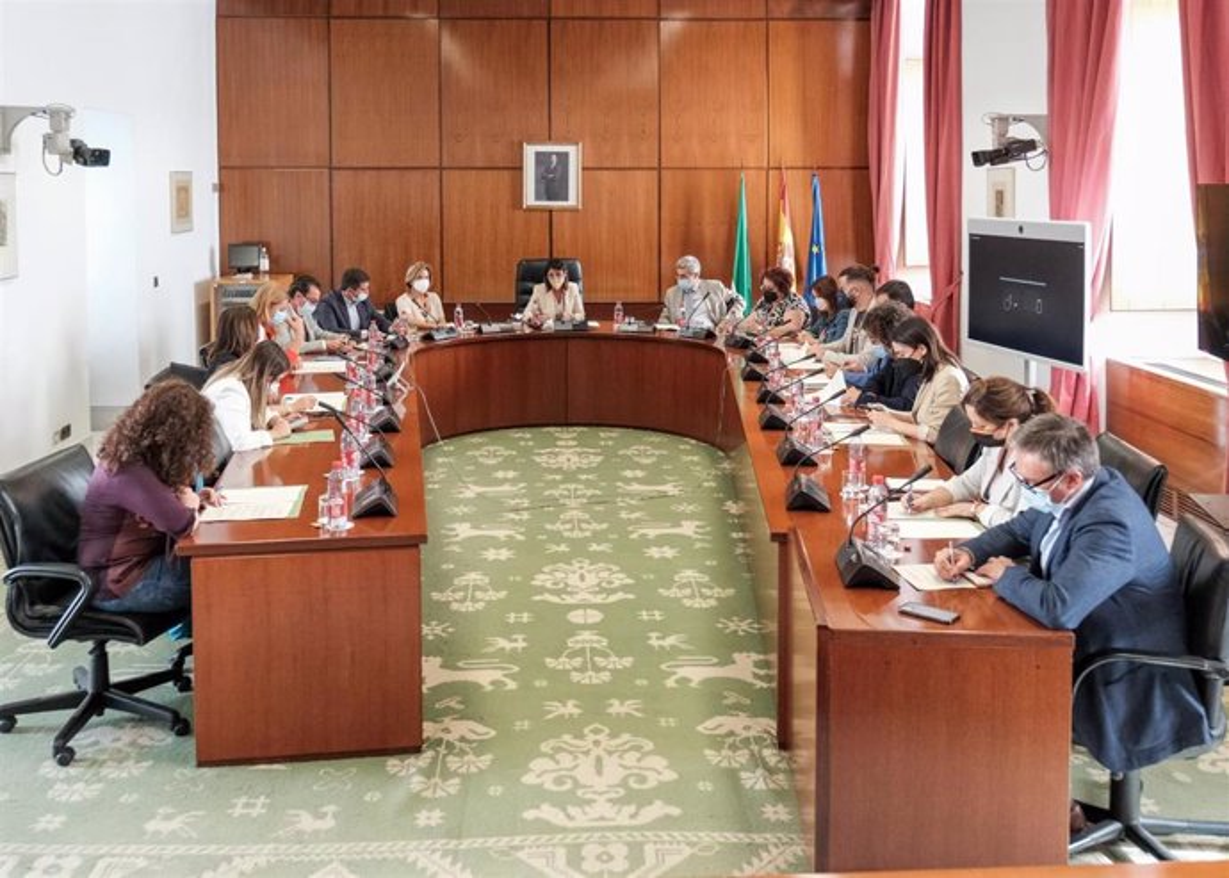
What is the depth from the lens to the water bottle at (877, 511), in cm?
415.6
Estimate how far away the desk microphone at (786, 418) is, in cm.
630.9
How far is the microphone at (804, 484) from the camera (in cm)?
469.5
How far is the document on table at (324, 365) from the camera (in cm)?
805.5
